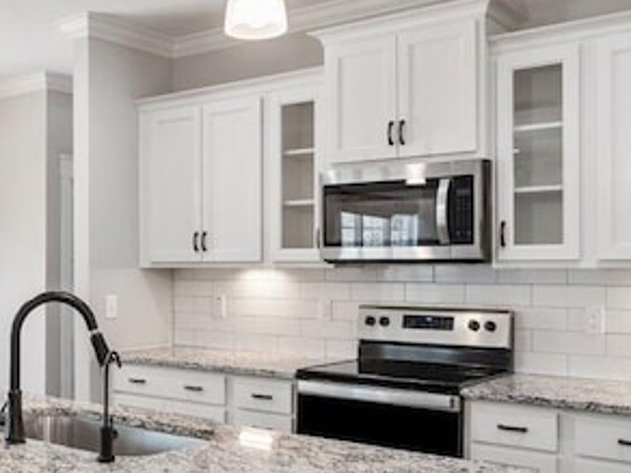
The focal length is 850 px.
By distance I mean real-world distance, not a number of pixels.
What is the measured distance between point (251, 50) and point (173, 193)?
877 mm

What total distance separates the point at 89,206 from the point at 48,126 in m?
1.62

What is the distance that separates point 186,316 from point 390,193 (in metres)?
1.58

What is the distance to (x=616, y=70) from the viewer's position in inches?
132

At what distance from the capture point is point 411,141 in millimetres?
3701

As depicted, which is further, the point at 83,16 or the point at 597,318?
the point at 83,16

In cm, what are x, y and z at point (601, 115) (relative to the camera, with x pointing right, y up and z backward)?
(104, 45, -337)

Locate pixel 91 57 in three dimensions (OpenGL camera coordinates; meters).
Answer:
(-1.16, 0.94, -4.34)

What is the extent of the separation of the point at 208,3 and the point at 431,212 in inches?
60.9

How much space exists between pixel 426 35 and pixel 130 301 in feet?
6.69

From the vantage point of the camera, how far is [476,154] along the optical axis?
3560 millimetres

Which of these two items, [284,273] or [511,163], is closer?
[511,163]

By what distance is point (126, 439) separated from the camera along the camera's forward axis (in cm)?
244

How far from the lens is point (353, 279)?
422 centimetres

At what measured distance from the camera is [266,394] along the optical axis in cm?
376

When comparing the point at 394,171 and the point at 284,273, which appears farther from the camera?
the point at 284,273

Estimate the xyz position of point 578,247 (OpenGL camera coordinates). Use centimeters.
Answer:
(98, -4, -341)

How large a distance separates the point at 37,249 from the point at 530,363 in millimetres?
3361

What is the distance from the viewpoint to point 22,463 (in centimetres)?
195

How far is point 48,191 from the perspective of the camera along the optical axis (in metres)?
5.60

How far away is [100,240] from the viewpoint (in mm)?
4311
